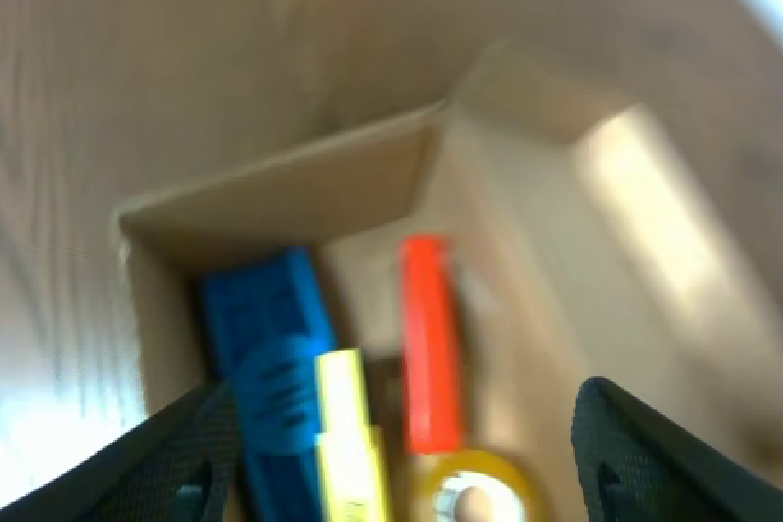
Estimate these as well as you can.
Question: In Hebrew reading order, which of the blue magnetic whiteboard duster at column 268, row 327 or the tape roll at column 468, row 470 would be read last?
[A] the tape roll [B] the blue magnetic whiteboard duster
Answer: B

Question: With x counting up from the image's left edge, would assigning the tape roll at column 468, row 470's x to the blue magnetic whiteboard duster at column 268, row 327 by mistake give an x that is too small or too large?
[A] too large [B] too small
Answer: A

Question: Sweeping your gaze up the frame from its lower edge, which would you notice first, the tape roll at column 468, row 470 or the blue magnetic whiteboard duster at column 268, row 327?
[A] the blue magnetic whiteboard duster [B] the tape roll
Answer: B

Question: Scanning the photo bottom row first and moving up, which gets encountered earlier, the blue magnetic whiteboard duster at column 268, row 327 or the tape roll at column 468, row 470?
[A] the tape roll [B] the blue magnetic whiteboard duster
Answer: A

